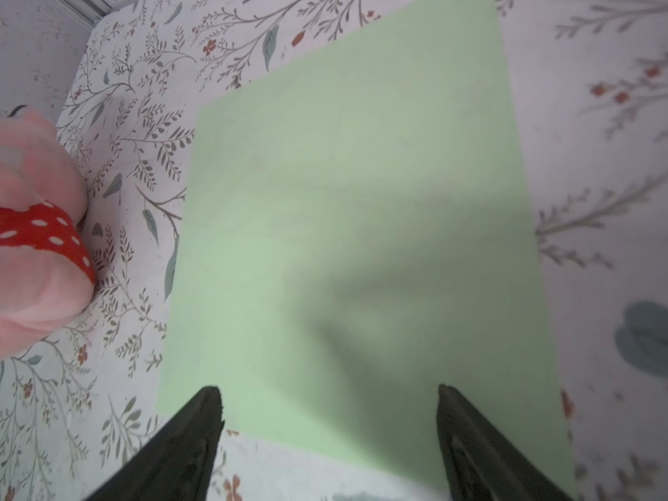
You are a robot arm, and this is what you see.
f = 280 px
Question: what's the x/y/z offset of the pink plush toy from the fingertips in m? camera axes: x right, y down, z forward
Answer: (-0.221, -0.089, 0.098)

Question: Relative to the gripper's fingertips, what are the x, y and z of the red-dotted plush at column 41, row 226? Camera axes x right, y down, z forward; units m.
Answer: (-0.204, -0.061, 0.104)

